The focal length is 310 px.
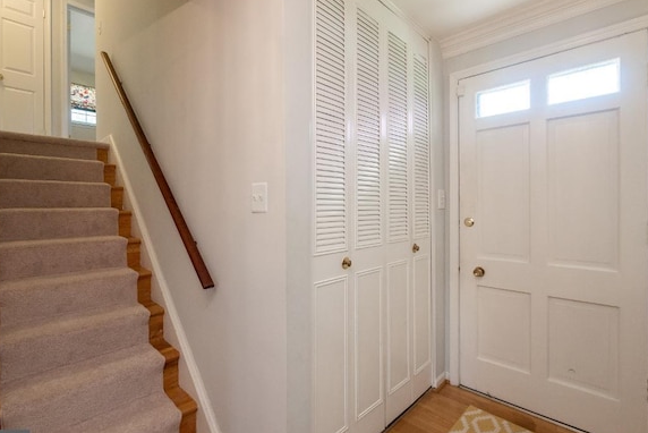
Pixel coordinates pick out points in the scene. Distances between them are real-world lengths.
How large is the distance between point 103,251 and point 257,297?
1390 millimetres

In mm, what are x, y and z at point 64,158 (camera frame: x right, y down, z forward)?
(-2124, -476, 2487)

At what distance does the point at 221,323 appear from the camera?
5.17 ft

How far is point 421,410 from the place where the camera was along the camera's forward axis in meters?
2.07

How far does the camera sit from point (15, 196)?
2050 millimetres

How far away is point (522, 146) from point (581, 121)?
1.02ft

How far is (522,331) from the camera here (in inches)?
83.4

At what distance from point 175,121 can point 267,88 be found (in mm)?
953

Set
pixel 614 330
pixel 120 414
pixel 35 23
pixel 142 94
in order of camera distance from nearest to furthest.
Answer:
pixel 120 414, pixel 614 330, pixel 142 94, pixel 35 23

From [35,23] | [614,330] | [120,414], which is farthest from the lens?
[35,23]

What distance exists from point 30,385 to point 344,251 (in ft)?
5.32

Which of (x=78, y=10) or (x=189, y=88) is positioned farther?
(x=78, y=10)

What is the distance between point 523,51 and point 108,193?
3.18 m

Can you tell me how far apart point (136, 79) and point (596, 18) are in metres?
3.08

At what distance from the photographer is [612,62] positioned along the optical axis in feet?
5.95

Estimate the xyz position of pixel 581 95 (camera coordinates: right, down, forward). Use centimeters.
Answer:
(152, -71, 190)

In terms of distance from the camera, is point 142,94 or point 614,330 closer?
point 614,330

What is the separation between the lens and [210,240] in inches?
64.7

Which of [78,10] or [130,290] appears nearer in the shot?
[130,290]

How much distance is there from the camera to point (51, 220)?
203cm

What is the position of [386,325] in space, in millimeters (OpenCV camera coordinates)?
(362, 634, 1845)

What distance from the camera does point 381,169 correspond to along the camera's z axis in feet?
5.96

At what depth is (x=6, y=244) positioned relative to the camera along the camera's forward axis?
1.80 metres
